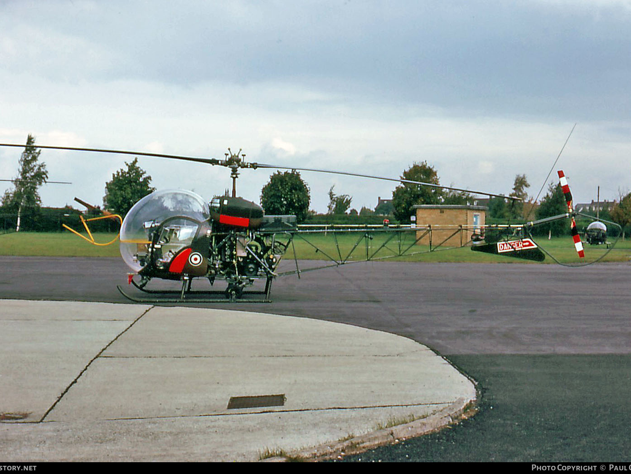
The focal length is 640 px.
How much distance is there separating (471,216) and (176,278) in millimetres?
15532

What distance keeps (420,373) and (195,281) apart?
1290 centimetres

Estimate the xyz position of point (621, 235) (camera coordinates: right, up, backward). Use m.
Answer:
(30.64, 0.11, -63.99)

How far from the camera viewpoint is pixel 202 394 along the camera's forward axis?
671cm

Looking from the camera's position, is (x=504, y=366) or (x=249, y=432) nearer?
(x=249, y=432)

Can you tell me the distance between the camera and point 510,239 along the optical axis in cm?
1556

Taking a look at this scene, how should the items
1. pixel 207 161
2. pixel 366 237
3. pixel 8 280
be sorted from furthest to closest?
pixel 8 280, pixel 366 237, pixel 207 161

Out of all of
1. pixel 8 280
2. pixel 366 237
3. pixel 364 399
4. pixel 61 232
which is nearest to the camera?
pixel 364 399

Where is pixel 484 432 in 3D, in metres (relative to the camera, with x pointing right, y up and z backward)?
(1.48, -1.72, -5.62)

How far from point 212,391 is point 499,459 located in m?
3.14

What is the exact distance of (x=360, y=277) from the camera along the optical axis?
21.5 m

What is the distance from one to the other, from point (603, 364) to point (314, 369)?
384cm

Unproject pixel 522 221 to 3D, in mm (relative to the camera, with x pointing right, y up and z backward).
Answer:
(5176, 391, -16019)

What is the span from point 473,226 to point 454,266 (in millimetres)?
12009

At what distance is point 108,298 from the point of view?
48.4ft

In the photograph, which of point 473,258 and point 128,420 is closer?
point 128,420

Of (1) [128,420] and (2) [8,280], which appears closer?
(1) [128,420]

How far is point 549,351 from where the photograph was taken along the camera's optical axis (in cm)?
924

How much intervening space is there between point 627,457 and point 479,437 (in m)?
1.15

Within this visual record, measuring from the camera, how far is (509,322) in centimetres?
1195

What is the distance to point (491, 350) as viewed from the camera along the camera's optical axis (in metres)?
9.30

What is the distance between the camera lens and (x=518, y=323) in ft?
38.9

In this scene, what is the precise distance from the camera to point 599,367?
8.21 meters
